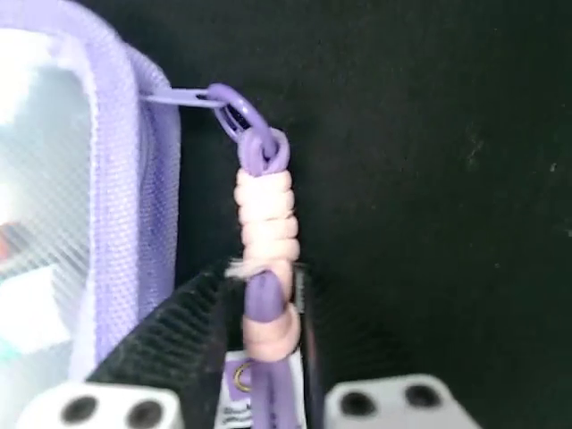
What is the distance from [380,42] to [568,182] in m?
0.085

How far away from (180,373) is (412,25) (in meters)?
0.125

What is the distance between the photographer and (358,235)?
0.470ft

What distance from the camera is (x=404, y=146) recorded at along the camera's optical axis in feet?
0.460

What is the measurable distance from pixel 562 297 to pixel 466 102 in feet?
0.269

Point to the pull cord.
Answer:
(264, 205)

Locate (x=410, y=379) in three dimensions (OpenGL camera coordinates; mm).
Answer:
(26, -34, -81)

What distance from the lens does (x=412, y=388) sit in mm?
81

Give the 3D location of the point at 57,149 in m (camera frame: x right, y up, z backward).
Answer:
(-0.072, 0.019, -0.132)

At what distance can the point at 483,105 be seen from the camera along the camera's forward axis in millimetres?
140

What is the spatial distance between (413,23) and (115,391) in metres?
0.135

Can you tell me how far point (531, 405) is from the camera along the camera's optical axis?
15.8cm

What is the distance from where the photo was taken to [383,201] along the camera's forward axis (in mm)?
142

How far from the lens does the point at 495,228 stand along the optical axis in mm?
146

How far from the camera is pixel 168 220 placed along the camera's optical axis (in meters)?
0.135
